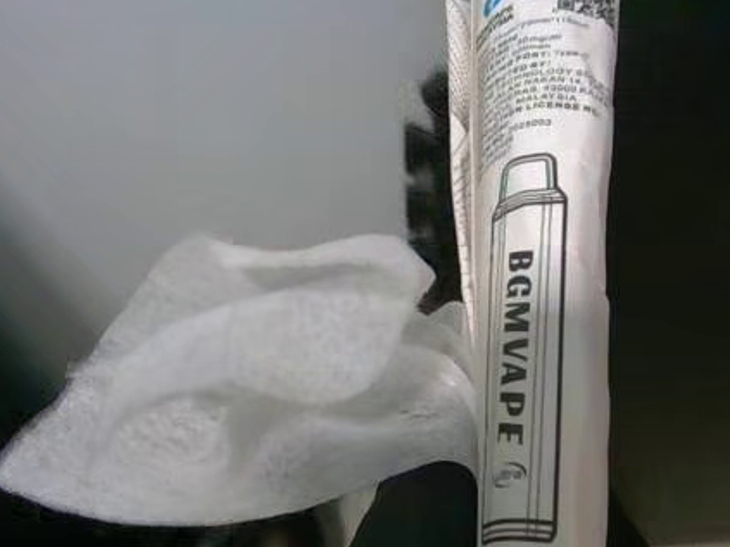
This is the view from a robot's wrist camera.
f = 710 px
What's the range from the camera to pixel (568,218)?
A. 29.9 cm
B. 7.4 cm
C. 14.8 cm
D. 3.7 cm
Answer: B
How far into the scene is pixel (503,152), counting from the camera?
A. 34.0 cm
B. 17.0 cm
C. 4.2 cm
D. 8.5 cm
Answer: D
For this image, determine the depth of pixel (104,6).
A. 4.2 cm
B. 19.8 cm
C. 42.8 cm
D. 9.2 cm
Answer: C
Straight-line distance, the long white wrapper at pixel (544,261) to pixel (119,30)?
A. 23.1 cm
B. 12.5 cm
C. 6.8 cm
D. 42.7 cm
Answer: D
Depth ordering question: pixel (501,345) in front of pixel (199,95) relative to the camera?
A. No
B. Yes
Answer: B
